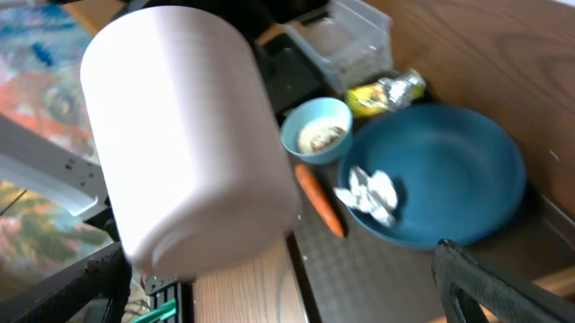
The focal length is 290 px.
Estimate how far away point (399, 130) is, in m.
0.42
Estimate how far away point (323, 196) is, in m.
0.43
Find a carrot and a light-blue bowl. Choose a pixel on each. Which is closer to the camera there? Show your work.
Carrot: pixel (308, 180), depth ~ 44.6 cm
Light-blue bowl: pixel (322, 107), depth ~ 50.7 cm
Comparison: 44.6 < 50.7
Closer to the camera: carrot
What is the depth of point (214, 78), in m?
0.10
